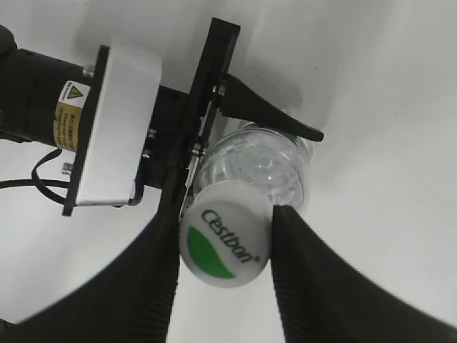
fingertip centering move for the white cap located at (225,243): left by 0.1 centimetres, down by 0.4 centimetres
